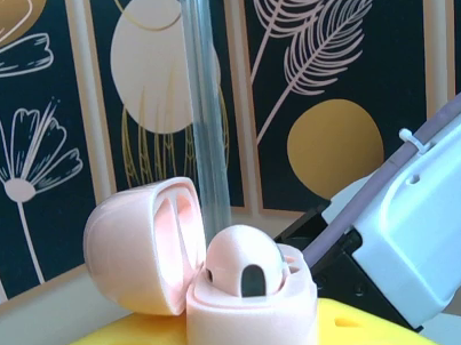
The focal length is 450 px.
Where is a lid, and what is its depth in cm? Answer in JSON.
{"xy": [144, 234], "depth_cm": 6.8}
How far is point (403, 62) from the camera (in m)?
0.696
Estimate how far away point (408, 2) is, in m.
0.674
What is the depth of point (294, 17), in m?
0.772
